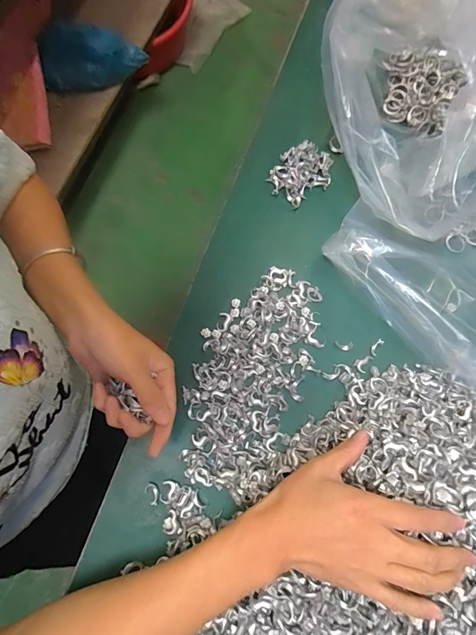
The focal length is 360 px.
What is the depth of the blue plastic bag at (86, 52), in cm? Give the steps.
Edge pixels: (39, 55), (147, 55)
Actual size ≈ 29.1 cm
Size in pixels = 147 − 39 = 108 px
Depth = focal length × actual size ÷ size in pixels = 360 × 29.1 ÷ 108 = 97.0 cm
